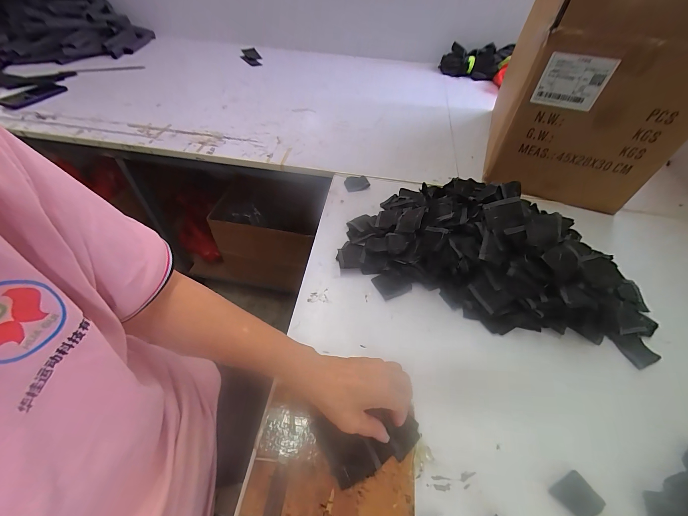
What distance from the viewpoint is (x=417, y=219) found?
519 mm

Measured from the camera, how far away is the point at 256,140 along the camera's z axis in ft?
2.63

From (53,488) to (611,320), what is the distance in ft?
2.10

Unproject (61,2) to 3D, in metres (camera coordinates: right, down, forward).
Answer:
(-1.087, -0.981, 1.112)

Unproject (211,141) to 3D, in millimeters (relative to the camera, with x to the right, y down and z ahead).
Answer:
(-360, -316, 784)

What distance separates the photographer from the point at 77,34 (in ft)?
3.72

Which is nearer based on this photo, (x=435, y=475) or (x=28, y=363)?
(x=28, y=363)

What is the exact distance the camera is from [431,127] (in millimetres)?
1063

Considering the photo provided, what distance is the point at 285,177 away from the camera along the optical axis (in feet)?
2.54

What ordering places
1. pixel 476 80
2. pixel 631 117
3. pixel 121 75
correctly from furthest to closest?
pixel 476 80
pixel 121 75
pixel 631 117

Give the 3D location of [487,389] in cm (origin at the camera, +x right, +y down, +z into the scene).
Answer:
(19.5, 18.0, 39.6)

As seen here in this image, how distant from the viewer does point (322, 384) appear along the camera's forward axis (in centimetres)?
28.8

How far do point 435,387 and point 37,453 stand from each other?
38.2 cm

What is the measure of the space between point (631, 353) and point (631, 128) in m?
0.40

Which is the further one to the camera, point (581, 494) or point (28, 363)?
point (581, 494)

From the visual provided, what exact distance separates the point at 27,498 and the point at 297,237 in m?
0.81

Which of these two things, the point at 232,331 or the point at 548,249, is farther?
the point at 548,249

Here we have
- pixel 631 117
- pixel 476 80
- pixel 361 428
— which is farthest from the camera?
pixel 476 80

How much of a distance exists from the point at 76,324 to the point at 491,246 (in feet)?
1.53

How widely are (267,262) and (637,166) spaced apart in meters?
1.01

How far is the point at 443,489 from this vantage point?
1.061ft

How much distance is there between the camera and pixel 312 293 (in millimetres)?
482

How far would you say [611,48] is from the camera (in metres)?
0.47
